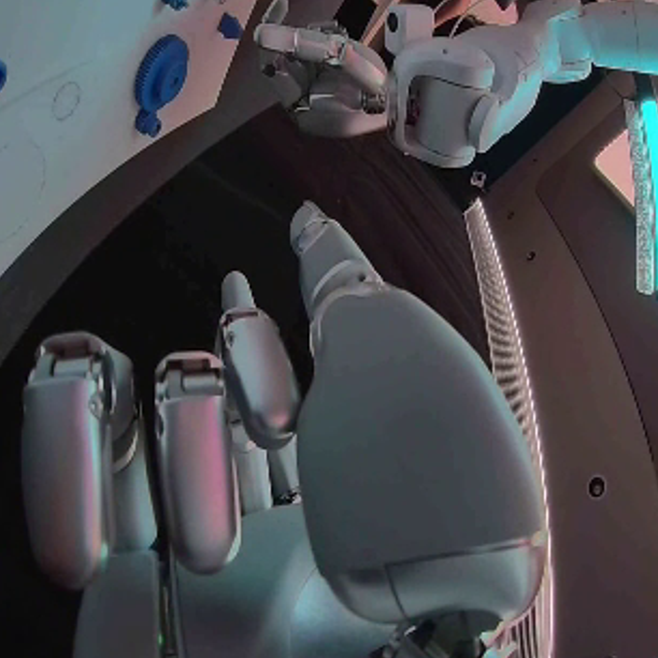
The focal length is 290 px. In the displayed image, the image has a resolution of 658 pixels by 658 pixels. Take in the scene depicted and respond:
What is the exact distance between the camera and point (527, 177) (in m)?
2.10

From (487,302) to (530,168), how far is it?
1200mm

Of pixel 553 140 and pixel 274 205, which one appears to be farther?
pixel 553 140

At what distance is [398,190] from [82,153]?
1.74 m

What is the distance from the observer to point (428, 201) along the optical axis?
206.0 centimetres

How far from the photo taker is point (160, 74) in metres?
0.19

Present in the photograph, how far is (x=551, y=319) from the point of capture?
1433mm

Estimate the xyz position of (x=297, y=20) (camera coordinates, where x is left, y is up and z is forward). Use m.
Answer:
(0.051, 0.441, 0.404)

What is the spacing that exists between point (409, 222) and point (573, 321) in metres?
1.05

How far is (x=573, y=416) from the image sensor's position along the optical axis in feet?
3.62

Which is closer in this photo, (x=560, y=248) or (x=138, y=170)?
(x=138, y=170)

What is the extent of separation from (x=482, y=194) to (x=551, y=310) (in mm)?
1551

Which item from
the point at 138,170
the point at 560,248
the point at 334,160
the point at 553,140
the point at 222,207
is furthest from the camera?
the point at 553,140

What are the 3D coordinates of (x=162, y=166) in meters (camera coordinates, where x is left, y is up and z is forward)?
(0.234, 0.185, 0.344)

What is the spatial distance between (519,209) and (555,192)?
13.40 inches

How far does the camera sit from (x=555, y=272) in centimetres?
152.3

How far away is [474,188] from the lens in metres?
2.63

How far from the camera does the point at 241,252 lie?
1.976 ft

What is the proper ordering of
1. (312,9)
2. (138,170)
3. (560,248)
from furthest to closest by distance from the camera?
(560,248)
(312,9)
(138,170)

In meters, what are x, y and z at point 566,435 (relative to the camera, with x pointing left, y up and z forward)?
(-1.151, -0.405, 1.094)

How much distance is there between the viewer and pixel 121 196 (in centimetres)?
28.4

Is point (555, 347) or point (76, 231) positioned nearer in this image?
point (76, 231)

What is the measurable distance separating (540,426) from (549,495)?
11.92 inches
